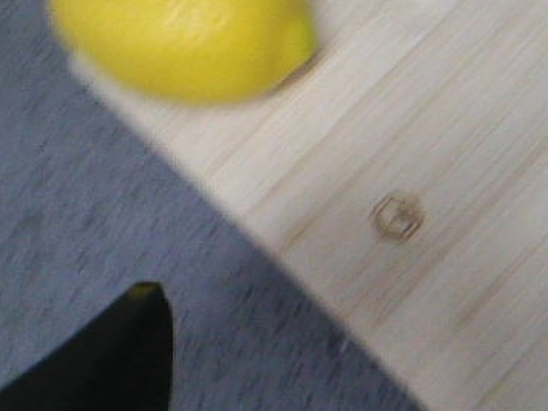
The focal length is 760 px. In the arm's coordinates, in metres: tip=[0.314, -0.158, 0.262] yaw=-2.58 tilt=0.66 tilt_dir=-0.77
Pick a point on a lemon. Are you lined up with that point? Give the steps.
Lemon: at (173, 0)
Where the gripper would land if it went straight down: (437, 345)
Error right in the image ≈ -0.076 m
Error up in the image ≈ 0.097 m
Image right, in the arm's axes = (cos(yaw), sin(yaw)) = (cos(-2.58), sin(-2.58)) = (-0.846, -0.533)
Image up, in the arm's axes = (-sin(yaw), cos(yaw)) = (0.533, -0.846)
Move = error right × image right + error up × image up = -0.076 × (-0.846, -0.533) + 0.097 × (0.533, -0.846) = (0.116, -0.042) m
Goal = tip + move = (0.314, -0.158) + (0.116, -0.042) = (0.430, -0.200) m
Length of the move = √(0.116² + (-0.042)²) = 0.123 m
Lined up (within 0.02 m)? 0.123 ≥ 0.02, so no
